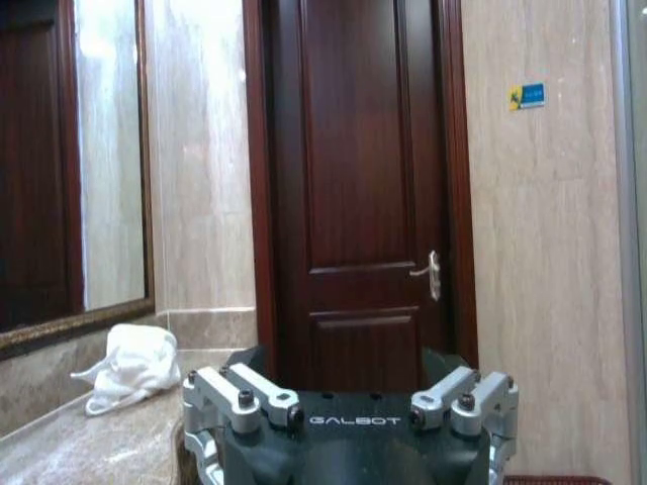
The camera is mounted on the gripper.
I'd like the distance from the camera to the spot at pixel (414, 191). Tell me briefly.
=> The range from the camera to the spot at pixel (414, 191) is 4.3 feet.
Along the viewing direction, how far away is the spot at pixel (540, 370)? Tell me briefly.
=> The spot at pixel (540, 370) is at a depth of 3.9 feet.
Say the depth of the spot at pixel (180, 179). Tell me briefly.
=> The depth of the spot at pixel (180, 179) is 4.4 feet.
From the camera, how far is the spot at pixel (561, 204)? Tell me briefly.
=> From where the picture was taken, the spot at pixel (561, 204) is about 3.8 feet away.
